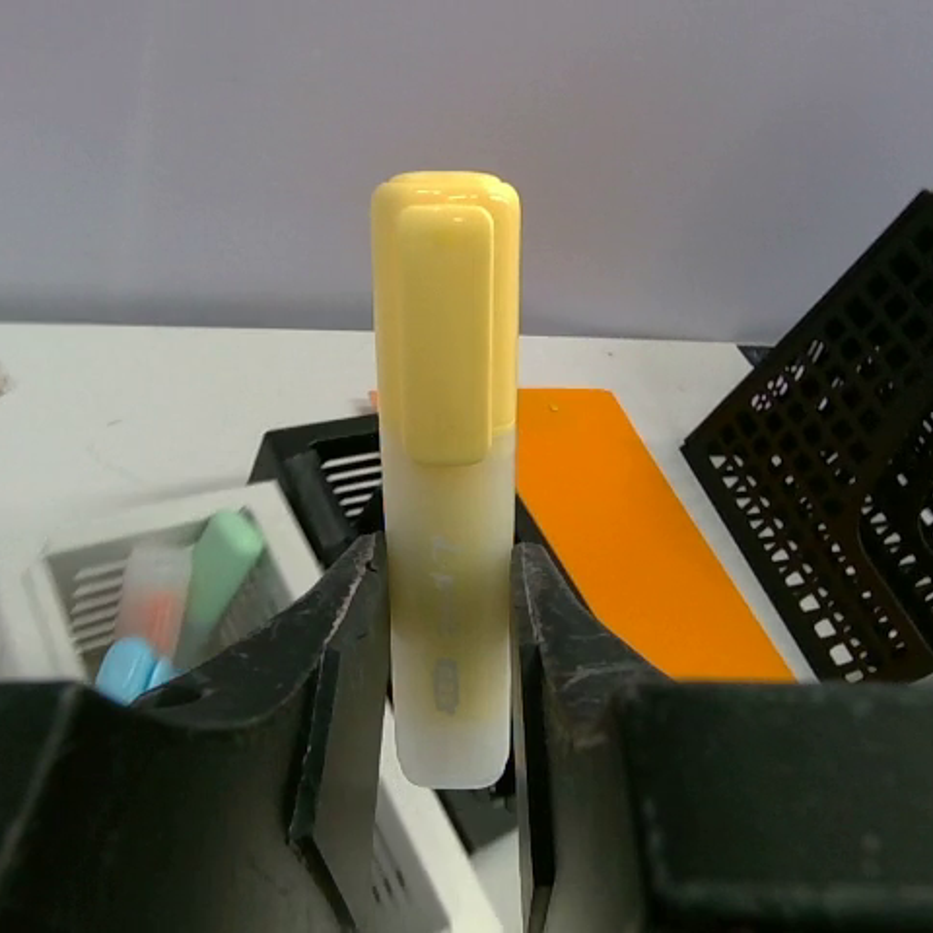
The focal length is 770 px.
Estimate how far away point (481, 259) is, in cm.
11.7
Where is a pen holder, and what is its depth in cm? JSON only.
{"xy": [860, 465], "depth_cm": 54.1}
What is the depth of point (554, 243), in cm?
63.2
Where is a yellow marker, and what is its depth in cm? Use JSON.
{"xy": [446, 228], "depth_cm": 11.5}
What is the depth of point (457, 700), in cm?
15.0
